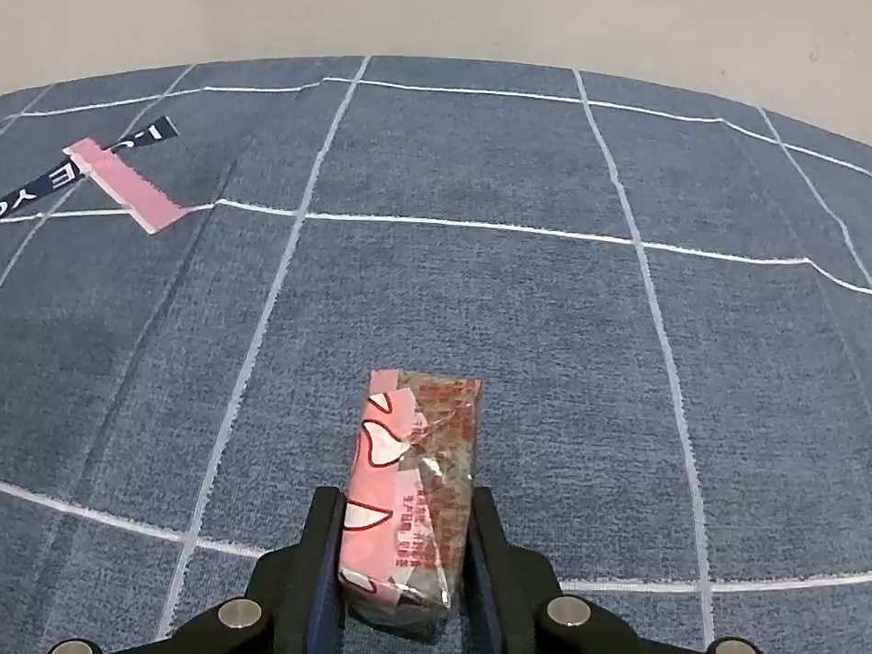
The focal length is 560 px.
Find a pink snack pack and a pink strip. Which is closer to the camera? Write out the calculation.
Pink snack pack: at (411, 482), depth ≈ 10.5 cm
Pink strip: at (101, 164), depth ≈ 24.4 cm
Comparison: 10.5 < 24.4
Closer to the camera: pink snack pack
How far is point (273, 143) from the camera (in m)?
0.243
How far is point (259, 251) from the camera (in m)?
0.194
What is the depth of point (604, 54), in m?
0.293
